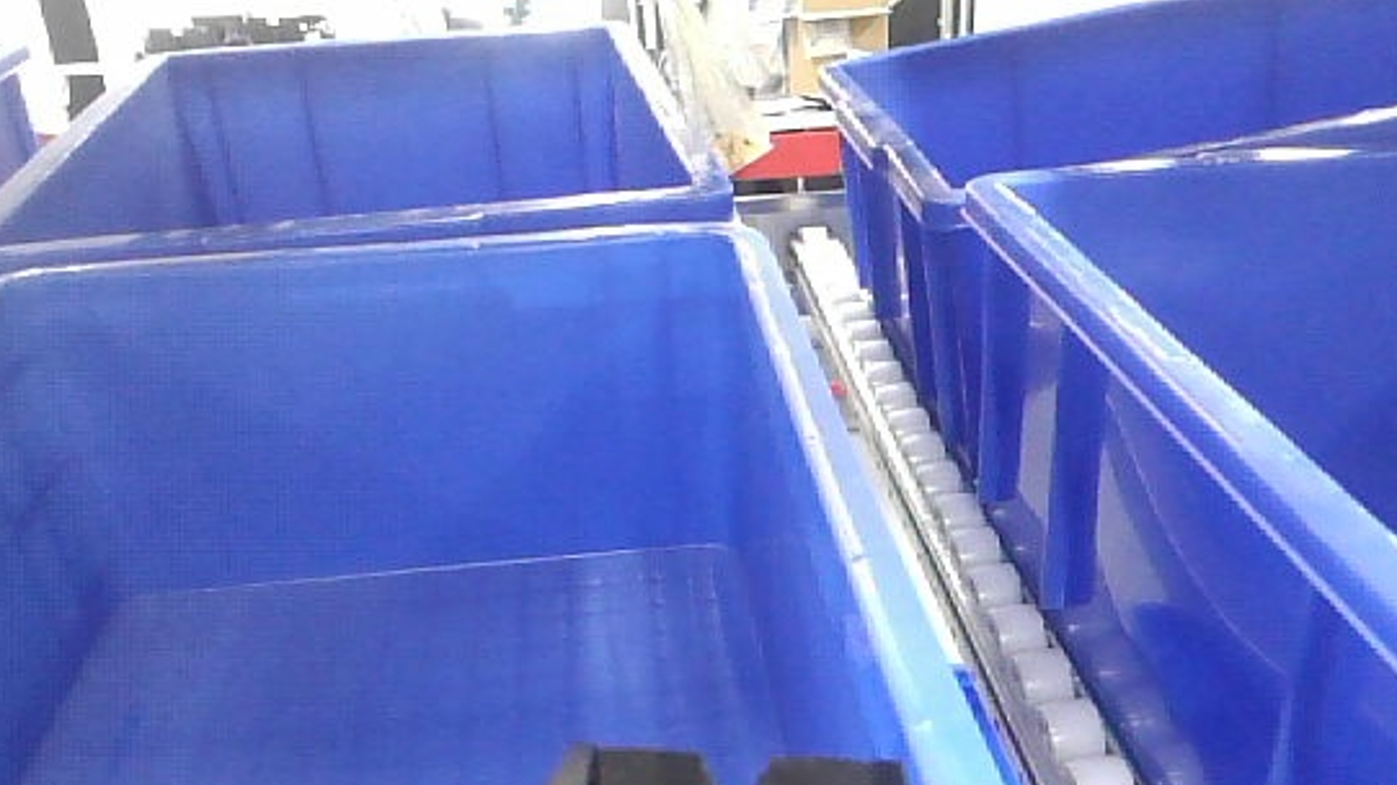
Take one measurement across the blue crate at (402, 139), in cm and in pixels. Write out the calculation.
True span ≈ 35.4 cm
Opposite edges: (24, 173), (678, 116)
Apparent span = √((678 − 24)² + (173 − 116)²) = 656 px
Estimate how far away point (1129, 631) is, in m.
0.51
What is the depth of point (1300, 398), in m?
0.65
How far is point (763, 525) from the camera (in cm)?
51.4
